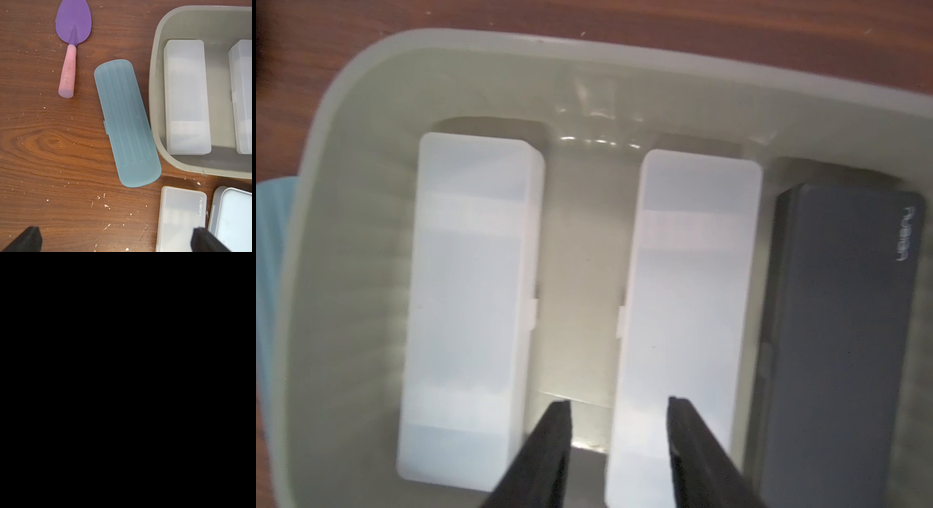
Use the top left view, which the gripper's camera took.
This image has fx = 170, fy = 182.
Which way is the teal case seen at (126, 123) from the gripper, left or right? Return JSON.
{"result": "right"}
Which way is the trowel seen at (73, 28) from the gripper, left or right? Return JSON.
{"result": "left"}
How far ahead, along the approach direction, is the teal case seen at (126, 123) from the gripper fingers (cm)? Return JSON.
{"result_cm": 21.2}
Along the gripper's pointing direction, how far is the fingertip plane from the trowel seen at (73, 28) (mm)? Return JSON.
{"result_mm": 337}
